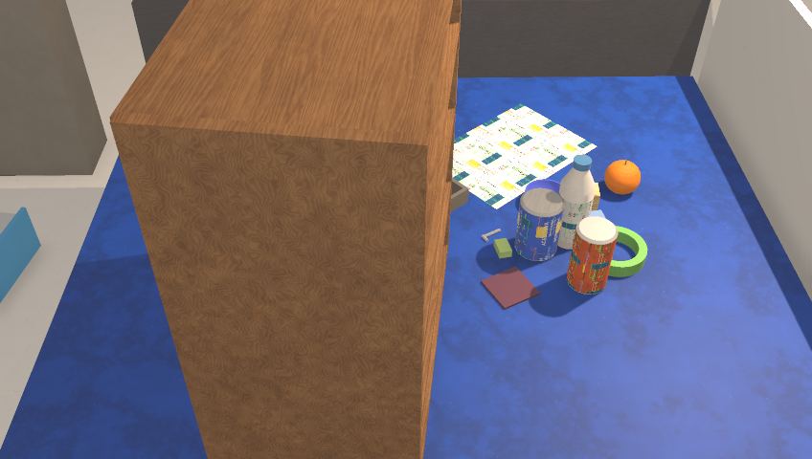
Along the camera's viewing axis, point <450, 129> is 1.2 meters out.
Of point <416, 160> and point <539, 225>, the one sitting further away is point <539, 225>.
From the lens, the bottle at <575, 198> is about 1.4 meters away.
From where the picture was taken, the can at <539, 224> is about 1.4 meters away.
